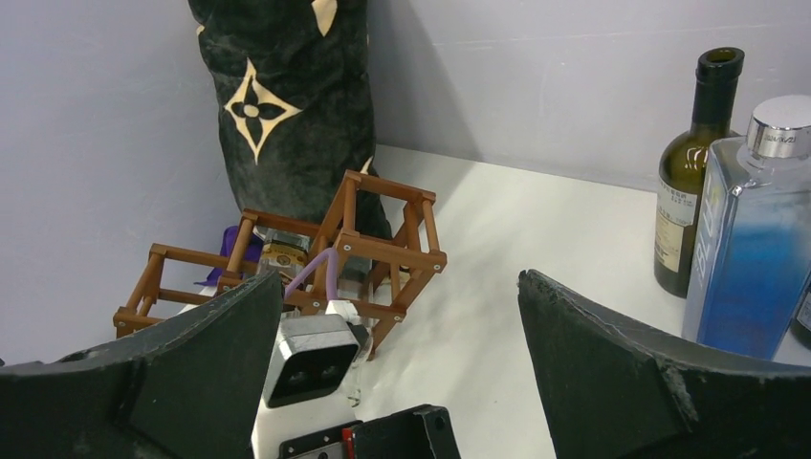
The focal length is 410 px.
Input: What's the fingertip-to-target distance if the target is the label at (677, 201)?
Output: Approximately 37 cm.
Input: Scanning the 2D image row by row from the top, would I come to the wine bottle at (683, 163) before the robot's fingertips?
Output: Yes.
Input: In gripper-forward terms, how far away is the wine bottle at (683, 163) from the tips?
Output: Looks like 21 cm.
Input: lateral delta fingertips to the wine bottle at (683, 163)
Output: It comes to 27 cm right.
